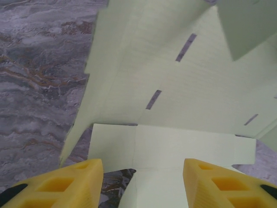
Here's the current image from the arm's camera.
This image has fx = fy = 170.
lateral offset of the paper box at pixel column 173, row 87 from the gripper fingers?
2.3 cm to the right.
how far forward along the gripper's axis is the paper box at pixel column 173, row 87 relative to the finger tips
5.4 cm.
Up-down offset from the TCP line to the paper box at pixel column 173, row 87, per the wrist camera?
2.7 cm up.
